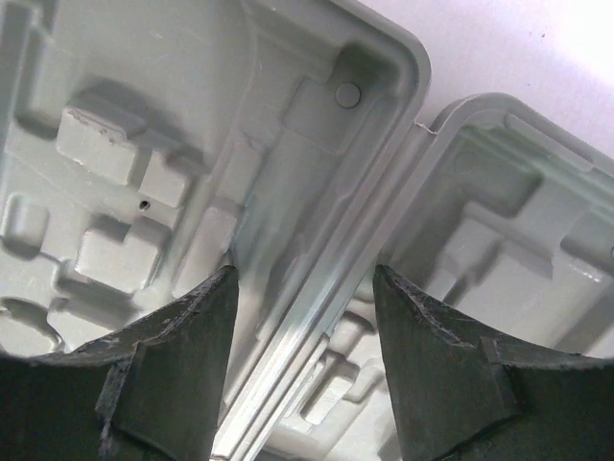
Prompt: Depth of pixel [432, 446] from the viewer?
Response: ~8.3 centimeters

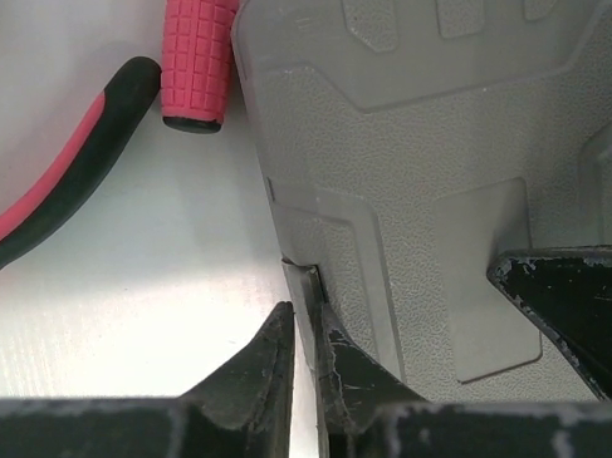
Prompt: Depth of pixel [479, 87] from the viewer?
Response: ~14.3 centimeters

